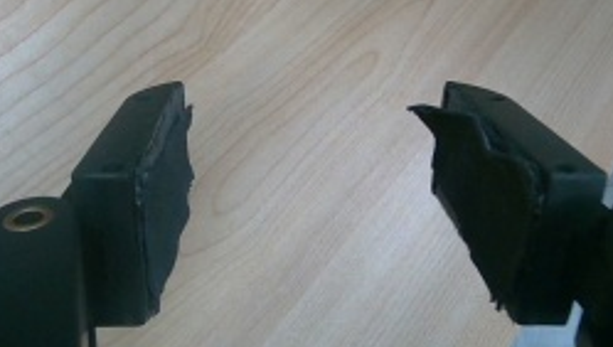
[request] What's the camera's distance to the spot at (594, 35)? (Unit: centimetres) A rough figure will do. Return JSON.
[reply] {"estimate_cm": 29}
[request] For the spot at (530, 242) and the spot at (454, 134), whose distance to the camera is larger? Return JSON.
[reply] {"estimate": "spot at (454, 134)"}
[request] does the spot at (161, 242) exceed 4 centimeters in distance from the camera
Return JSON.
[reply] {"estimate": true}
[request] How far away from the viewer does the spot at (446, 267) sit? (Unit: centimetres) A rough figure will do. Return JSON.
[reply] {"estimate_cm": 23}
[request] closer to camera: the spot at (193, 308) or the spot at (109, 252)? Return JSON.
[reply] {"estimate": "spot at (109, 252)"}
